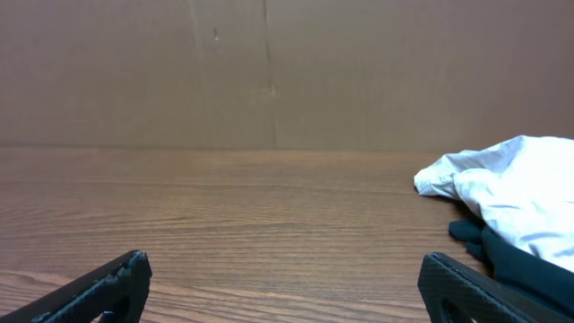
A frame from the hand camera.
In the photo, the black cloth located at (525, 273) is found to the right of the gripper.
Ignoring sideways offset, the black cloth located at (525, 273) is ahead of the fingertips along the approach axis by 4.6 inches.
